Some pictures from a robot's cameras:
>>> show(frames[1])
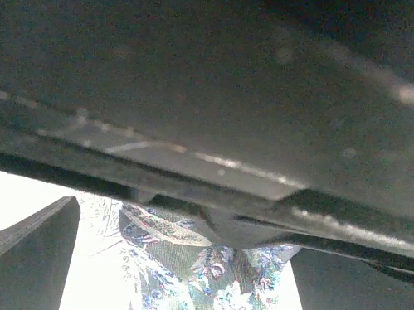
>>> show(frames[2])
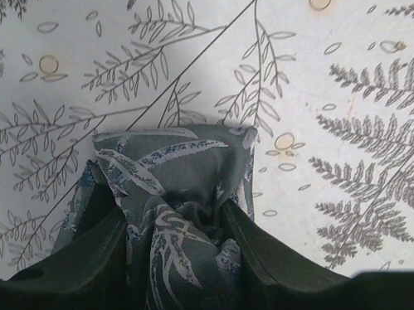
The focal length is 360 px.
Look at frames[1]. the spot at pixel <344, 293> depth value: 9 centimetres
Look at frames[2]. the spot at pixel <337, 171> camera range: 15 centimetres
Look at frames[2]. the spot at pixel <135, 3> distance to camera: 13 centimetres
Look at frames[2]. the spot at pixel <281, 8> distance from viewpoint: 14 centimetres
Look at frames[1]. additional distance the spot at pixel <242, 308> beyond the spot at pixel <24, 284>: 4 centimetres
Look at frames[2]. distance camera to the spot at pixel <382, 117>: 15 centimetres
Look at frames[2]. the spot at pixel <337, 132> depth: 15 centimetres
